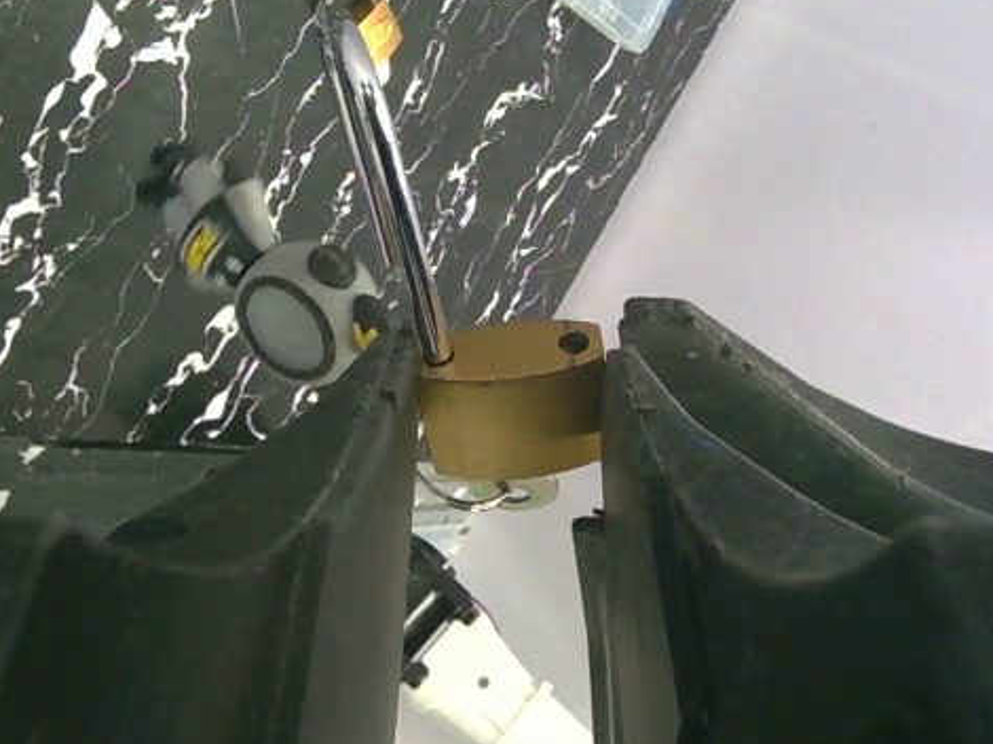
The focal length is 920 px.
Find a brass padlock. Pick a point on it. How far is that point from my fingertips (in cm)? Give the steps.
Where the fingertips would meet: at (507, 363), depth ≈ 14.9 cm
Brass padlock: at (510, 398), depth ≈ 14.4 cm
Ahead = object depth - fingertip depth = 14.4 - 14.9 = -0.5 cm
Right of the fingertips ≈ 0.0 cm
Down from the fingertips ≈ 0.5 cm
Total distance = √(ahead² + right² + down²) = √((-0.5)² + 0.0² + 0.5²) = 0.7 cm
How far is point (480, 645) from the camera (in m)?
0.54
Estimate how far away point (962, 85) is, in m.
0.78
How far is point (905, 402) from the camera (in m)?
0.74
